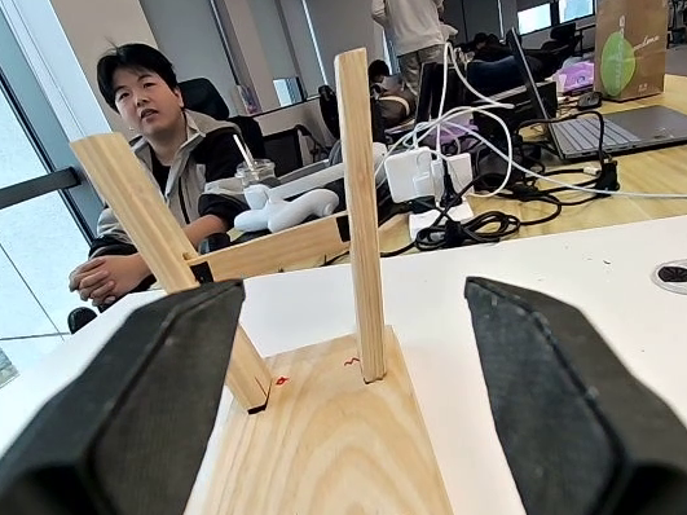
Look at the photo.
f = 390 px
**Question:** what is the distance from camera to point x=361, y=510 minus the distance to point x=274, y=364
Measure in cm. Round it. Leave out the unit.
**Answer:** -14

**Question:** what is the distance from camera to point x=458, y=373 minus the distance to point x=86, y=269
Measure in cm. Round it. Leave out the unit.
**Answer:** -55

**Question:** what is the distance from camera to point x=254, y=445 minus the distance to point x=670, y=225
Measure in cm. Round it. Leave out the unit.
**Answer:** -14

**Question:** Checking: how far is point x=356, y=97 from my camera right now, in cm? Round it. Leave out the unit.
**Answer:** 24

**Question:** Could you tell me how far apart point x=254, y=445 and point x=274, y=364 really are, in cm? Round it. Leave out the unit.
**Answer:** 8

